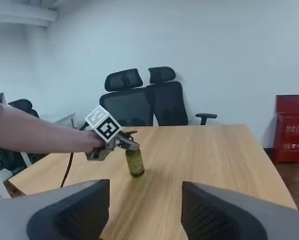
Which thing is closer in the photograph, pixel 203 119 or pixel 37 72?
pixel 203 119

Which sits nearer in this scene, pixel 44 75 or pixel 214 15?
pixel 214 15

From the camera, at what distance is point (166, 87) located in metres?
1.34

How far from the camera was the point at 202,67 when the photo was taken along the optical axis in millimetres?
1301

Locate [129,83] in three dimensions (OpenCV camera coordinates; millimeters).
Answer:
(-156, -277, 1077)

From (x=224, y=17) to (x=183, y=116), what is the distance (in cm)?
104.9

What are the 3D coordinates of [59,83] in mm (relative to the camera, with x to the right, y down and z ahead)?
(-1219, -488, 1742)

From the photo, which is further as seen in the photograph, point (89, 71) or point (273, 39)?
point (89, 71)

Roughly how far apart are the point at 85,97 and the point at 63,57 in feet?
2.00

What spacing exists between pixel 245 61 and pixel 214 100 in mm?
489

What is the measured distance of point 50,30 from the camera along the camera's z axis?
1.53 metres

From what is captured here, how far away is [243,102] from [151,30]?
1.17m

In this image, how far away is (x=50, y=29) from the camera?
1523 mm

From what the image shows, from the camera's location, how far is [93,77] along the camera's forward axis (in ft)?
5.26

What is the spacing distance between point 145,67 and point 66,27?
1174 mm

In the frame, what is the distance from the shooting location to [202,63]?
129.3 cm

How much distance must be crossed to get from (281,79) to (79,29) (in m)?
2.27

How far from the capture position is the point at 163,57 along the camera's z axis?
1.36 metres

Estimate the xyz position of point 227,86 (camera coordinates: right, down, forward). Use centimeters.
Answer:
(76.9, -32.5, 129.3)

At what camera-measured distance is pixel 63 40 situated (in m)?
1.54

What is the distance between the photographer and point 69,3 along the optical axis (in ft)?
4.45
